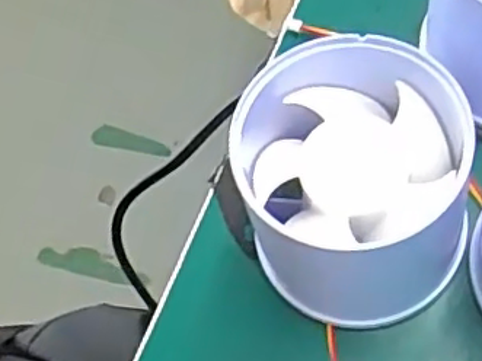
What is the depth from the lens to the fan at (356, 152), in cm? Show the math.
Edges: (350, 34), (350, 329)
Real span parallel to the image plane ≈ 7.0 cm
Span in the image = 329 − 34 = 295 px
Focal length ≈ 810 px
Distance = focal length × real span ÷ span in the image = 810 × 7.0 ÷ 295 = 19.2 cm
